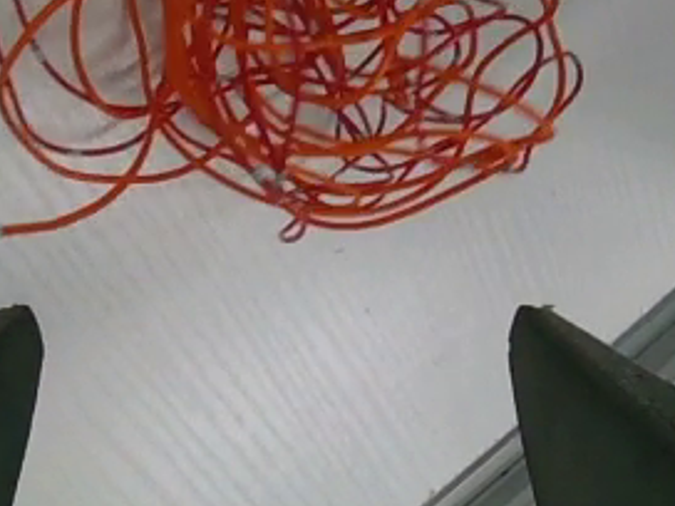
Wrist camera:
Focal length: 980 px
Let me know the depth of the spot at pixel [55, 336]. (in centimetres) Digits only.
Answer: 24.0
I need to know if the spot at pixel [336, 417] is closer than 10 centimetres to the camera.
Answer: No.
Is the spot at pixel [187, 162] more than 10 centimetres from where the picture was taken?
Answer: Yes.
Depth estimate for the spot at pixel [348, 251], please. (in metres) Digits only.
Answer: 0.276
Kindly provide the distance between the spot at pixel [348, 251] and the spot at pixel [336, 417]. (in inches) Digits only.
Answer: 2.1
